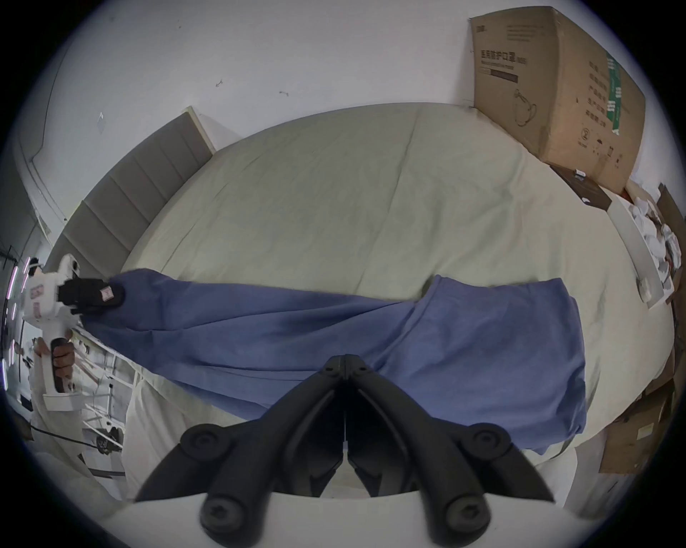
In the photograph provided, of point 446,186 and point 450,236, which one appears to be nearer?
point 450,236

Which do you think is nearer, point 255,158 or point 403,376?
point 403,376

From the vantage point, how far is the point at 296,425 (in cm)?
5.3

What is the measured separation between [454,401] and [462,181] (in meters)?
0.337

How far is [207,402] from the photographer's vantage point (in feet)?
0.585

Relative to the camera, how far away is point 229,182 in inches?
20.10

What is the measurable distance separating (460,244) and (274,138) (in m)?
0.810

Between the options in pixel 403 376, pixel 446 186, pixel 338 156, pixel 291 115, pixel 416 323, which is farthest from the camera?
pixel 291 115

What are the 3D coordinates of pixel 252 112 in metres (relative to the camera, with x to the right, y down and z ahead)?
(-0.491, -0.878, 0.801)

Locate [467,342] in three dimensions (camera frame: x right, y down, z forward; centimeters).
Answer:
(10.9, 5.9, 14.9)

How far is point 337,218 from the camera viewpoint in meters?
0.299

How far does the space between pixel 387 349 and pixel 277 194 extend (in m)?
0.362

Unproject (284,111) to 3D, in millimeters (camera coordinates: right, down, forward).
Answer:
(-303, -846, 800)

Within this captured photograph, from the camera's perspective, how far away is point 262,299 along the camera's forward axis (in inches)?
9.23

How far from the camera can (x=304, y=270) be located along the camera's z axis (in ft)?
0.848

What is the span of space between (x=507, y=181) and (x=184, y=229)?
0.761 meters

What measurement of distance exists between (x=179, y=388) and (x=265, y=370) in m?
0.163

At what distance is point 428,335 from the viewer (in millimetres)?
160

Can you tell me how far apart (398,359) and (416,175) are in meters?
0.313

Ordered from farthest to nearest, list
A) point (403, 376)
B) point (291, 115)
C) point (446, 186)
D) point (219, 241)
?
point (291, 115), point (219, 241), point (446, 186), point (403, 376)

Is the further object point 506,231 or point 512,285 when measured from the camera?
point 506,231

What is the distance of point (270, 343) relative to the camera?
19.4 centimetres

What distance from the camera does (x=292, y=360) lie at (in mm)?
180
